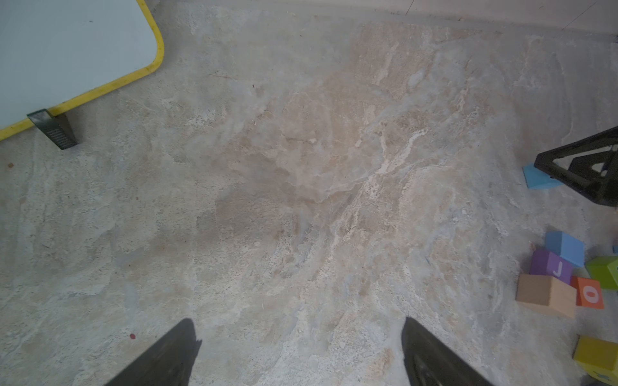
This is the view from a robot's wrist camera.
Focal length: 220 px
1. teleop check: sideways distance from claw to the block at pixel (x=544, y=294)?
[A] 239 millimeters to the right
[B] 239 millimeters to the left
A
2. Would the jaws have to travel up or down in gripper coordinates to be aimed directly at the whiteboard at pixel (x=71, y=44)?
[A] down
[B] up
B
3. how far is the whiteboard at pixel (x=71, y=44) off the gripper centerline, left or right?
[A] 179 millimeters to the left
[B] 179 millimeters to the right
A
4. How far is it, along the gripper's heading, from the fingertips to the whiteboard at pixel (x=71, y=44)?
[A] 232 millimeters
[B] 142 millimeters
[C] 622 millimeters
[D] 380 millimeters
B
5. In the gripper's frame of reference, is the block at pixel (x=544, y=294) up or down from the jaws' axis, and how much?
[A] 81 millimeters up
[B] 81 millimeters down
B
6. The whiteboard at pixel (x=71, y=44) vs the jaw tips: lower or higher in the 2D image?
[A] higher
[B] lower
A
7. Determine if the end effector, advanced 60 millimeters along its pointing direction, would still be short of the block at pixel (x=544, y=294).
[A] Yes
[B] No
A
